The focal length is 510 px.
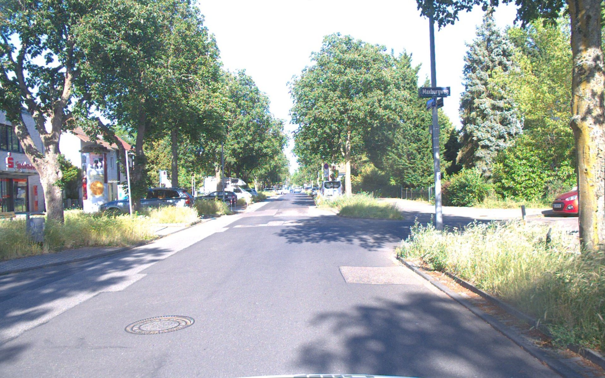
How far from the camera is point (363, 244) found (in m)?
13.7

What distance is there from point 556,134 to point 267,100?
3333 centimetres

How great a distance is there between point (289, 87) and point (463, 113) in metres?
17.7

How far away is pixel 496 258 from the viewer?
285 inches

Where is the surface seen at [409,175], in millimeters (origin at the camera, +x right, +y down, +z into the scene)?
(8587, -808, 42897)

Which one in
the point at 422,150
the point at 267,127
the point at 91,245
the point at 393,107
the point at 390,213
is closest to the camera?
the point at 91,245

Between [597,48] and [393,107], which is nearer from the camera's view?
[597,48]

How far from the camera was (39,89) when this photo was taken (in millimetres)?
18739

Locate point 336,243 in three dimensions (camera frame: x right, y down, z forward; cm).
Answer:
(81, 151, 1418)

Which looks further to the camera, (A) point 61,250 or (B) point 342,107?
(B) point 342,107

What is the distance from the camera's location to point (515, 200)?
25.0 m

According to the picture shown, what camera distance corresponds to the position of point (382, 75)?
3268 centimetres

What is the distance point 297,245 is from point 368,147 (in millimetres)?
34464

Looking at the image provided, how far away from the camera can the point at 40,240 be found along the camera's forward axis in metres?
13.1

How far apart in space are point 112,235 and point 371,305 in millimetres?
11054

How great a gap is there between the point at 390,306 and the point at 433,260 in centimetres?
308

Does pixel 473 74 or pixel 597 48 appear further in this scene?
pixel 473 74

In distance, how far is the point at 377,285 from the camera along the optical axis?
8.23m

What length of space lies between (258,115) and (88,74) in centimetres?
3196

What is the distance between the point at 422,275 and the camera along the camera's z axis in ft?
29.4

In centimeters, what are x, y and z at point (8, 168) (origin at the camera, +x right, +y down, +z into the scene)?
(-2152, -118, 3660)

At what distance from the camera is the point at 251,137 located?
1998 inches

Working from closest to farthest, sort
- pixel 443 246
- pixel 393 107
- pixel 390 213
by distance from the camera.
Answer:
pixel 443 246 → pixel 390 213 → pixel 393 107
